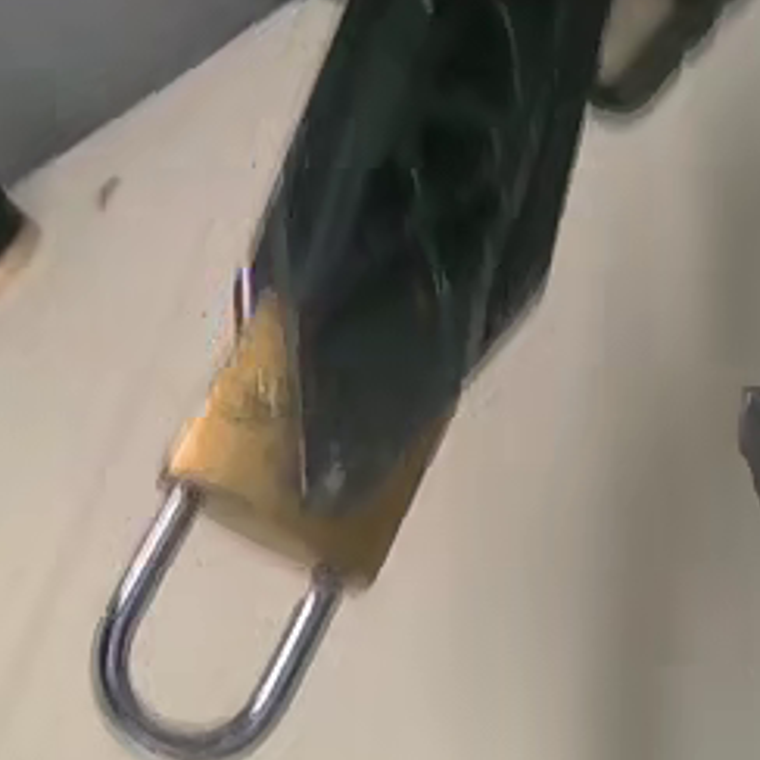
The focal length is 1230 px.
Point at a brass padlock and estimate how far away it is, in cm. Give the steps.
Pixel: (238, 465)
Opposite edges: (161, 503), (352, 588)
Span in the image = √((352 − 161)² + (588 − 503)²) = 209 px
Real span ≈ 2.0 cm
Depth = focal length × real span ÷ span in the image = 1230 × 2.0 ÷ 209 = 11.8 cm
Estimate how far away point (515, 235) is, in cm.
12.1
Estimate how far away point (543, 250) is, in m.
0.123
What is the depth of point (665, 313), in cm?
26.3
